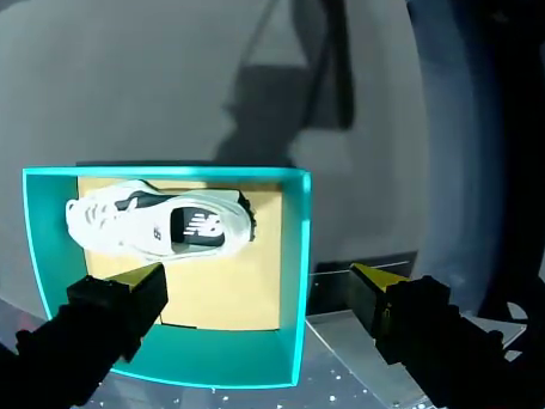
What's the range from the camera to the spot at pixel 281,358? Depth: 34.8 centimeters.
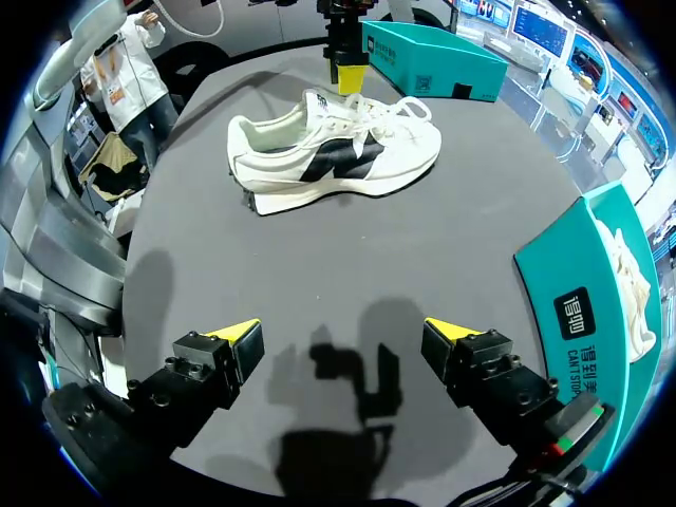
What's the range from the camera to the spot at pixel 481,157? Depth: 32.4 centimeters.
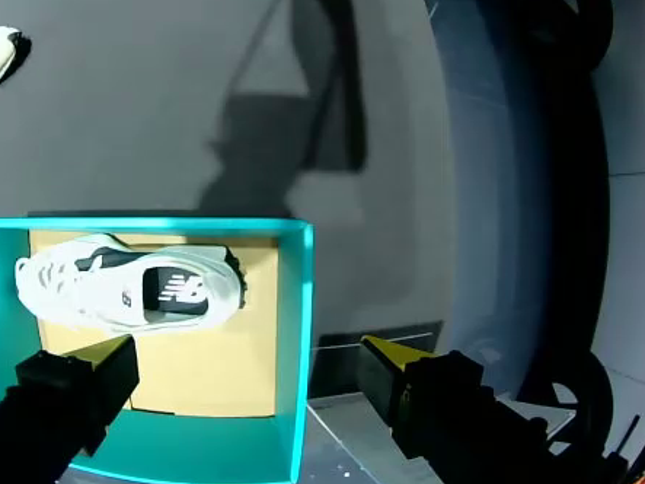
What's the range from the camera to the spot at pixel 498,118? Depth: 142.7 centimeters.
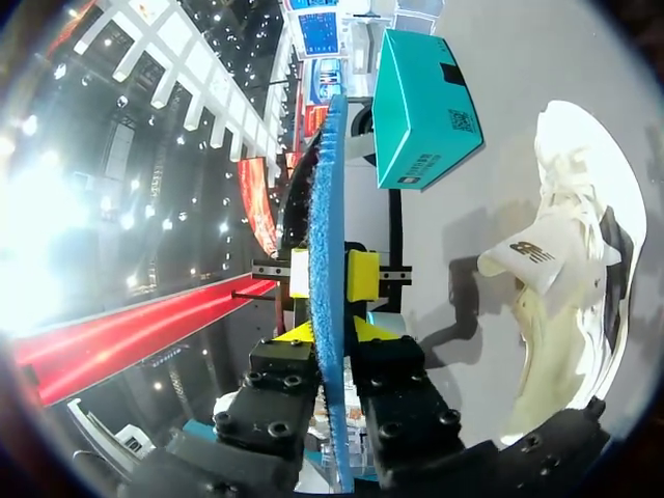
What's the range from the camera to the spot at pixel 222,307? Depth: 525.7 centimeters.
